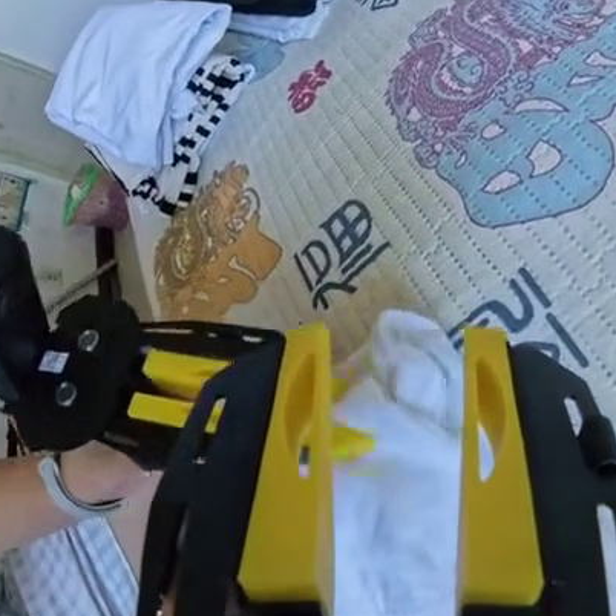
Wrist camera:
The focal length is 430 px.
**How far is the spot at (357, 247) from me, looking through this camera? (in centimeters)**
25.0 centimeters or so.

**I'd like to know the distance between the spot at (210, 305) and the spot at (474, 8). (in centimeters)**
Best guess: 28.4 centimeters.

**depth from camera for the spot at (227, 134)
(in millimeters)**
That's 388 millimeters.

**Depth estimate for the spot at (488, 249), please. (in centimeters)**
About 19.2 centimeters.

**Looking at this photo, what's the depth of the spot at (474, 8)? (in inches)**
That's 8.7 inches.

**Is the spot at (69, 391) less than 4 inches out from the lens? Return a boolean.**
False

